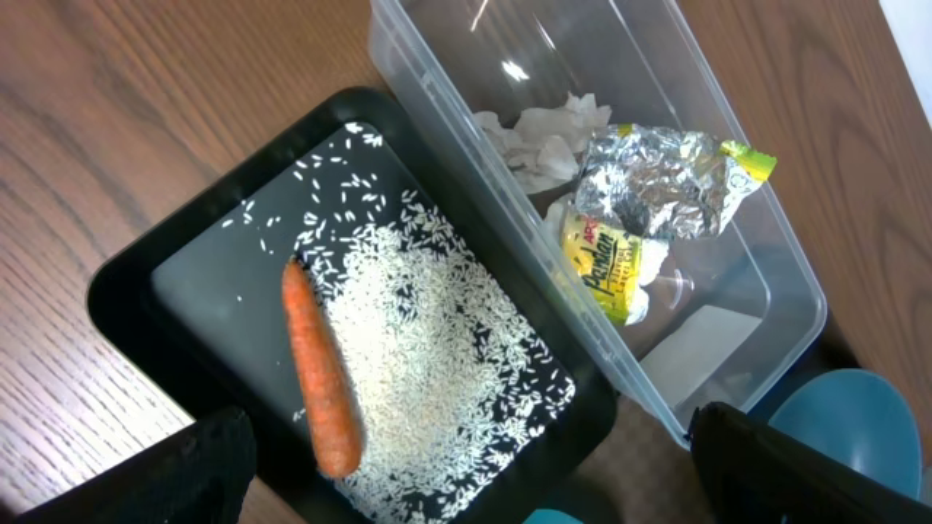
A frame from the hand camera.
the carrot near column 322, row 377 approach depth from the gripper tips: 0.14 metres.
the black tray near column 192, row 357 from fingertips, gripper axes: Left: 0.16 metres, down: 0.10 metres, forward: 0.15 metres.
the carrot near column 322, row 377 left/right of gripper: Left.
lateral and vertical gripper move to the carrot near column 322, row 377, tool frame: Left: 0.08 metres, down: 0.11 metres.
